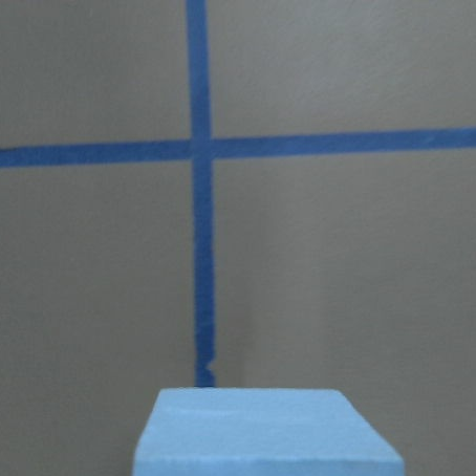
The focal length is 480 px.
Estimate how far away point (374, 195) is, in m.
0.229
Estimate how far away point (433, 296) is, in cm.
22.7
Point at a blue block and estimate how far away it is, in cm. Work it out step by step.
Location: (214, 445)
Edge pixels: (138, 445), (389, 445)
Apparent size = 389 - 138 = 251 px
Physical size ≈ 6.6 cm
Distance from the camera = focal length · physical size / apparent size = 480 · 6.6 / 251 = 12.6 cm
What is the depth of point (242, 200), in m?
0.230
